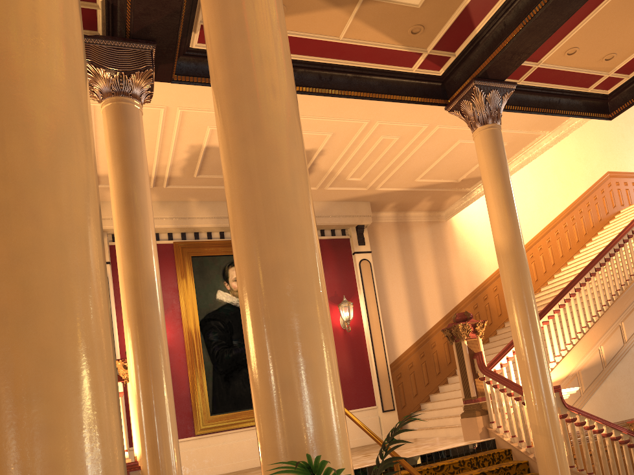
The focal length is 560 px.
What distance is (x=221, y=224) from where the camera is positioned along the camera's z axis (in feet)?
34.4

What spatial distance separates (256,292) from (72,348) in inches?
42.7

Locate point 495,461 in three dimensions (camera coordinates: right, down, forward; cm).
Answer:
(224, 275, 650)

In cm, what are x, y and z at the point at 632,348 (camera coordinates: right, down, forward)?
(515, 176, 861)

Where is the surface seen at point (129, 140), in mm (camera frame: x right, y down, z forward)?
(-1714, -861, 5570)

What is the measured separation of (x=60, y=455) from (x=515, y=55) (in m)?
6.86

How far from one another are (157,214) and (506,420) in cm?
672

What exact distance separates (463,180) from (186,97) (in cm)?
590

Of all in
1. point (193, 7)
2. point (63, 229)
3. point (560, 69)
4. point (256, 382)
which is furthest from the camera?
point (560, 69)

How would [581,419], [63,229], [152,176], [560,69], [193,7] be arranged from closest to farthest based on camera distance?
[63,229], [193,7], [581,419], [560,69], [152,176]

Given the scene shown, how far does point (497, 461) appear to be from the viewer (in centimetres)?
651

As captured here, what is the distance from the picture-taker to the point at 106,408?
111cm

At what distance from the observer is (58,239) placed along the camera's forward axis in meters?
1.15

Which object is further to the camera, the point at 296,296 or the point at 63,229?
the point at 296,296

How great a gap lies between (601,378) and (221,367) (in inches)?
250

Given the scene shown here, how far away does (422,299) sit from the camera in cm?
1202

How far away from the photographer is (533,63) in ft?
24.7

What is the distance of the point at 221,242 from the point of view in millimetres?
10709

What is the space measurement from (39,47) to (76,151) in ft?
0.69

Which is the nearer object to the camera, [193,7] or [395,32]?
[193,7]

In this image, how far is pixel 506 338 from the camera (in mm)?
11276

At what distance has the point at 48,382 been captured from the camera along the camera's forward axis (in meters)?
1.03

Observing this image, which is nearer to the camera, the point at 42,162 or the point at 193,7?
the point at 42,162
